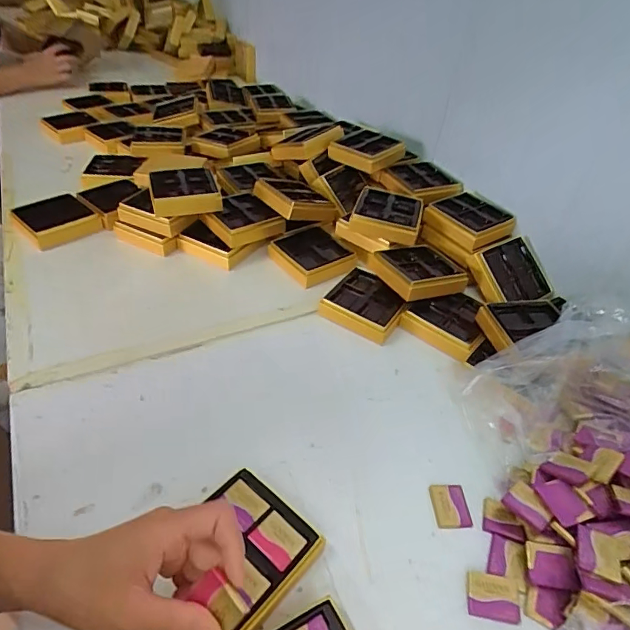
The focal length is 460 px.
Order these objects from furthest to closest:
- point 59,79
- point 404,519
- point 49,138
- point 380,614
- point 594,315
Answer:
point 59,79 → point 49,138 → point 594,315 → point 404,519 → point 380,614

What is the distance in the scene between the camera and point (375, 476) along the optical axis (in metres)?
0.457

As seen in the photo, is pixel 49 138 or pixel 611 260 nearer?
pixel 611 260

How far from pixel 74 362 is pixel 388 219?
466 millimetres

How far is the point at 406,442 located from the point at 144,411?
0.287 m

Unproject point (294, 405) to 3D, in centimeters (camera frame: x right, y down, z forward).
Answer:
(-2.3, 10.2, 52.0)

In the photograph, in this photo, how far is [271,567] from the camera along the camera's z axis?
1.171 feet

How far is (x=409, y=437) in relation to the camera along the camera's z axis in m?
0.494

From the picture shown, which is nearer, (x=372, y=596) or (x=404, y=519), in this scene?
(x=372, y=596)

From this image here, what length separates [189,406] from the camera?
1.673ft

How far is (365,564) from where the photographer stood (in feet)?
1.288

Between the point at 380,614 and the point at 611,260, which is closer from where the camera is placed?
the point at 380,614

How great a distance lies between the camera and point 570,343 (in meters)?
0.492

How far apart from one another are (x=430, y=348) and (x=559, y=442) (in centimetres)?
18.2

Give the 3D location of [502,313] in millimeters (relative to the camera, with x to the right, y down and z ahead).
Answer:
(237, -2, 585)

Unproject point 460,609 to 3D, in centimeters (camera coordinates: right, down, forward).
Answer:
(11.7, 23.7, 37.1)

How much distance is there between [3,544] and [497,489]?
412 mm

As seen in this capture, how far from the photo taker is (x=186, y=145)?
0.995m

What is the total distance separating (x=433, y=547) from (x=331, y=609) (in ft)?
0.379

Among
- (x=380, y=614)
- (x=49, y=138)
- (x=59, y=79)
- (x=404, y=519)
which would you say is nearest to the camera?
(x=380, y=614)

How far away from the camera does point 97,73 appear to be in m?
1.753

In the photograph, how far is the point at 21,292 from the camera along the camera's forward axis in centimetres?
64.4

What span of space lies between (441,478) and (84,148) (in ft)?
3.344
